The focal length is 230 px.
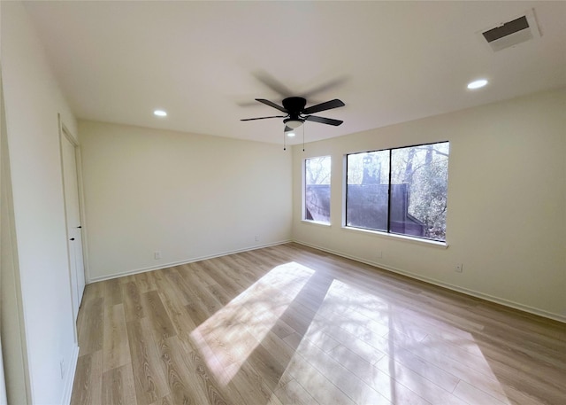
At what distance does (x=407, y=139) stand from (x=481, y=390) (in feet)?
10.1

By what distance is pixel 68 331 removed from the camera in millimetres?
1865

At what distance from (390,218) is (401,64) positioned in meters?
2.68

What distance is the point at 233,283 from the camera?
11.4ft

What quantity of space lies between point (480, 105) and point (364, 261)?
9.37ft

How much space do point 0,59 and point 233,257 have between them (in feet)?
13.5

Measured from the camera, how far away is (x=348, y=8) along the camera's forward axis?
134 cm

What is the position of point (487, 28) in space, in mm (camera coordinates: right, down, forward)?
(1332, -1128, 1512)

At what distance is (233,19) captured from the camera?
1.43m

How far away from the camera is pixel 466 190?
10.1 feet

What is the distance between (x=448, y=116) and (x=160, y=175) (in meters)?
4.54

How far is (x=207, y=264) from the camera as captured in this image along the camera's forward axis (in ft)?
14.1

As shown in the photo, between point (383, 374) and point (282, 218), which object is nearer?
point (383, 374)

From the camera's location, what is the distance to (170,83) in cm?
229

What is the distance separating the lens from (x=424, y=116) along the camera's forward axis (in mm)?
3365

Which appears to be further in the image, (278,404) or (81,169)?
(81,169)

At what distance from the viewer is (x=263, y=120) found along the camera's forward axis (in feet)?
11.3

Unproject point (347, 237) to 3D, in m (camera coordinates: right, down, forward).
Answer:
(1.28, 0.69, 4.64)

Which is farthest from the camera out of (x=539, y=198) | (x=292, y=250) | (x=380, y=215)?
(x=292, y=250)

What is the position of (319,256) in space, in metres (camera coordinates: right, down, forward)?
(0.74, 1.09, 4.71)

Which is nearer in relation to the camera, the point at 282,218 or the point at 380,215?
the point at 380,215

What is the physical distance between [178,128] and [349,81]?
9.67 feet

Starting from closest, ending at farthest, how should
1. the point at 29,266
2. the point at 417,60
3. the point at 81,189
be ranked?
the point at 29,266 < the point at 417,60 < the point at 81,189
